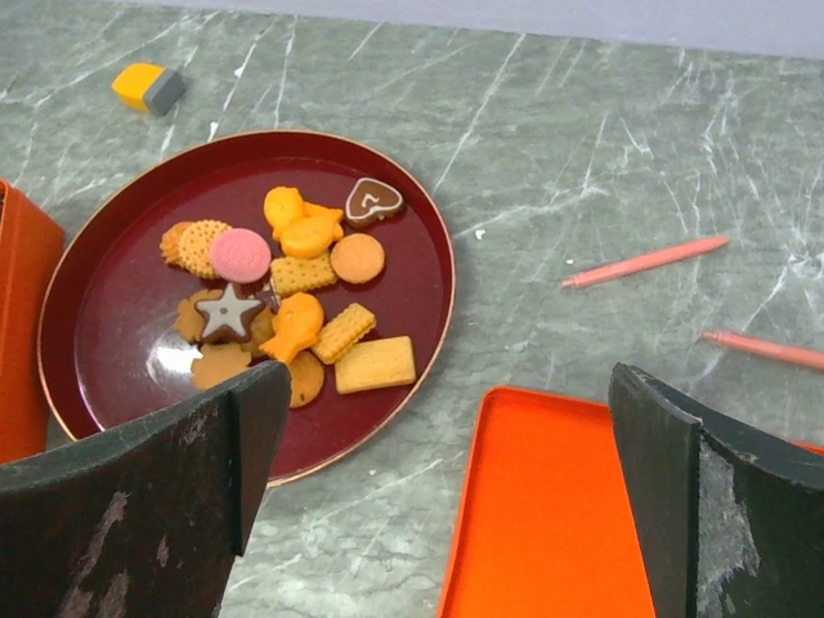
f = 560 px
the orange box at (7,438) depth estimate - 34.8 cm
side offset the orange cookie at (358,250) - left 8.2 cm
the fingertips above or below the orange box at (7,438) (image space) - above
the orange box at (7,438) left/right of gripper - left
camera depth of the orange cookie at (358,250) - 43.5 cm
